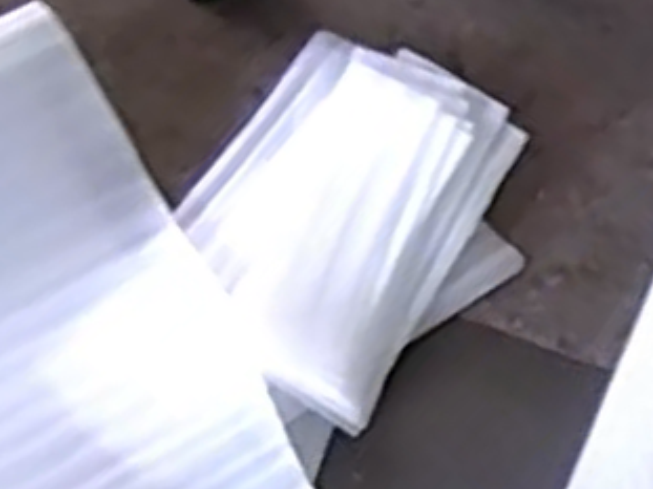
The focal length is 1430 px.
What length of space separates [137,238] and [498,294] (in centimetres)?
39.7

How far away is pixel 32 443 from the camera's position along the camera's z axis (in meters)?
1.414

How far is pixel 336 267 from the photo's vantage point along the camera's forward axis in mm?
1518

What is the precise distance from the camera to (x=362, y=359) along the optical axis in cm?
151.3

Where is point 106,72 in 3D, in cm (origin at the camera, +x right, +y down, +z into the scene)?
(-24.8, -19.5, 160.9)

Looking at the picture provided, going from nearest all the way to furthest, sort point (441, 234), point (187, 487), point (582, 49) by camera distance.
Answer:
1. point (187, 487)
2. point (441, 234)
3. point (582, 49)

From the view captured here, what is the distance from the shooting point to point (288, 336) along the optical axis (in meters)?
1.485

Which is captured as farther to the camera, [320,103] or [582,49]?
[582,49]

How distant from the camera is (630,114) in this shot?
5.698 ft

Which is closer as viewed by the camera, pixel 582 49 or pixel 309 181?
pixel 309 181

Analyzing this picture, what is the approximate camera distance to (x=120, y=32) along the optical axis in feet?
5.325

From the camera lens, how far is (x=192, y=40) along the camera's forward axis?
5.425 feet

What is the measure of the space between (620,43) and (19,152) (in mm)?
721

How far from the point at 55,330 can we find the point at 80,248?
9.3 cm

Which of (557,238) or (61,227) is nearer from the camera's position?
(61,227)

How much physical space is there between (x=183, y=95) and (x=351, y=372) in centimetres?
38.6

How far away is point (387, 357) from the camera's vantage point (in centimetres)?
152.8

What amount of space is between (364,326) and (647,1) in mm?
537

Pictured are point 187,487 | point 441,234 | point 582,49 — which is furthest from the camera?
point 582,49

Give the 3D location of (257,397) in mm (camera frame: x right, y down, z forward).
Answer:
(-70, 155, 1452)

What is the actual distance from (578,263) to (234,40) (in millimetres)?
461

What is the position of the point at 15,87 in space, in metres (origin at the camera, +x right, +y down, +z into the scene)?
(-0.325, -0.166, 1.483)

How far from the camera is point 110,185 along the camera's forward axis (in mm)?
1505
